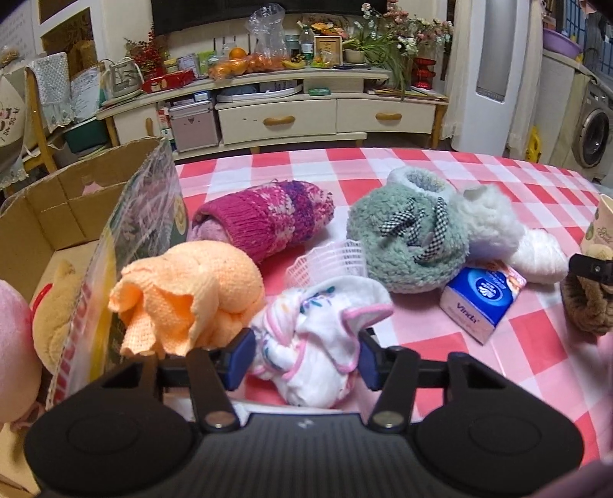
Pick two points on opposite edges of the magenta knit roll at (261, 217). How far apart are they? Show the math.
Real size: about 5.6 cm
Endpoints: (252, 186), (272, 255)
Apparent size = sqrt((272 - 252)^2 + (255 - 186)^2) = 72 px
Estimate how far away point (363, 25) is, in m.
1.003
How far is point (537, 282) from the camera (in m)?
0.202
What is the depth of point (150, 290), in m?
0.107
